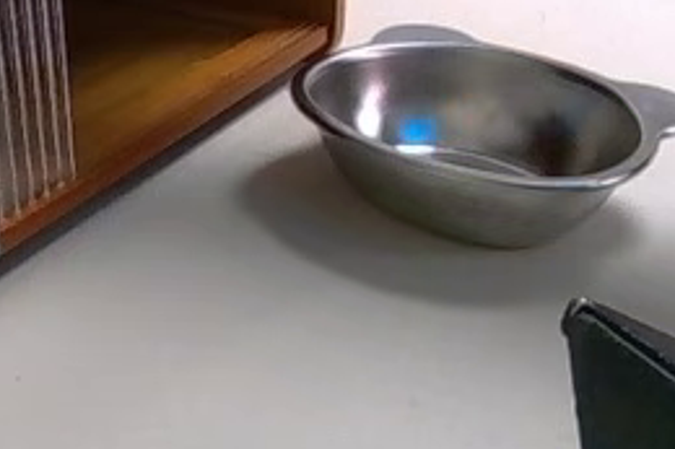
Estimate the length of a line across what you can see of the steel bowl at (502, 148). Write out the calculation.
Actual span ≈ 12.4 cm
Endpoints: (293, 94), (625, 181)
Span in pixels = √((625 - 293)² + (181 - 94)²) = 343 px
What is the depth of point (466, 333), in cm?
32.5
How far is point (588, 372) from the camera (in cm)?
10.6
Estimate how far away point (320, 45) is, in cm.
50.6
